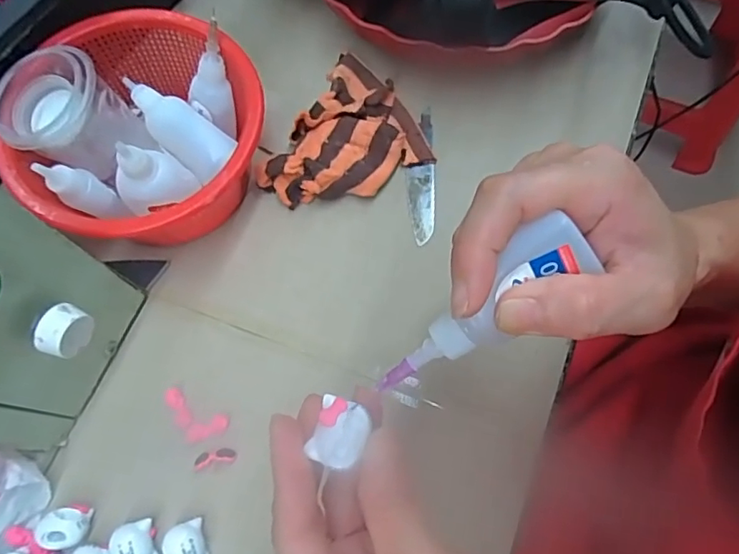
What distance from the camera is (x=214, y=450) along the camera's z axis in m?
0.334

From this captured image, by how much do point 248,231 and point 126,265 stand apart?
80mm

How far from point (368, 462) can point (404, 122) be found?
10.54 inches

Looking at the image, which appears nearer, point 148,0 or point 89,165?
point 89,165

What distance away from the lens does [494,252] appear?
0.179 metres

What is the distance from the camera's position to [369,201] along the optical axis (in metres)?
0.388

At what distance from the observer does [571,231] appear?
181mm

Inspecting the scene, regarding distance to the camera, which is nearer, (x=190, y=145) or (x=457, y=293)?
(x=457, y=293)

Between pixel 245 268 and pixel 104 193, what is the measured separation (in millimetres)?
95

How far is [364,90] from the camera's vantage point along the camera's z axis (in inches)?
16.30

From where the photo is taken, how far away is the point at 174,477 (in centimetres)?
33.1

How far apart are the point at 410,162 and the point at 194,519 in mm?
264

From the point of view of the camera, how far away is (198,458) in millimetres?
333

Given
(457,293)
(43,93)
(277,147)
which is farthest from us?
(277,147)

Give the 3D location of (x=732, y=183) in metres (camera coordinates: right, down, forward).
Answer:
(0.803, -0.206, 1.190)

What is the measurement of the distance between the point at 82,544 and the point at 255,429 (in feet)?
0.353

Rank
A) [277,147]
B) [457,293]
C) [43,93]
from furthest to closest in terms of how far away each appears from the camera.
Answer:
[277,147]
[43,93]
[457,293]

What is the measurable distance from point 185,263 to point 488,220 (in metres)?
0.254

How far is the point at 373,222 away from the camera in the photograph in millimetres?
384

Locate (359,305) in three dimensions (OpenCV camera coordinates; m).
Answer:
(-0.006, 0.019, 0.362)

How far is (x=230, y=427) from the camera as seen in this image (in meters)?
0.340

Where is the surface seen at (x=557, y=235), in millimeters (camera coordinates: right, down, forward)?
(62, -14, 181)
